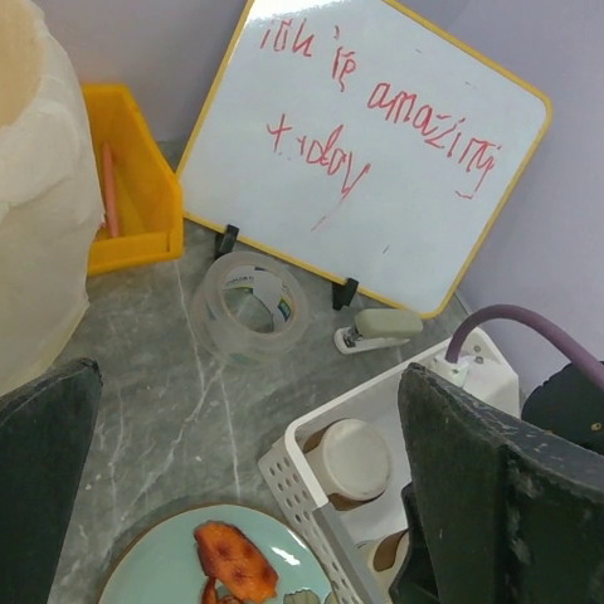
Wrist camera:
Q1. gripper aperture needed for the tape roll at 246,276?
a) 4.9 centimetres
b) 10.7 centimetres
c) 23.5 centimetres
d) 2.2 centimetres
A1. b)

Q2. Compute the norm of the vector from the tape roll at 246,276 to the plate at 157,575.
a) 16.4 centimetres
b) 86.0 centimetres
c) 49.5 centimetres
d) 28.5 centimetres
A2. d)

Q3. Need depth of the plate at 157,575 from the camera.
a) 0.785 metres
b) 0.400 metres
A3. b)

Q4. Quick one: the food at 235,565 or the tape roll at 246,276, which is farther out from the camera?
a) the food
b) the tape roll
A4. b)

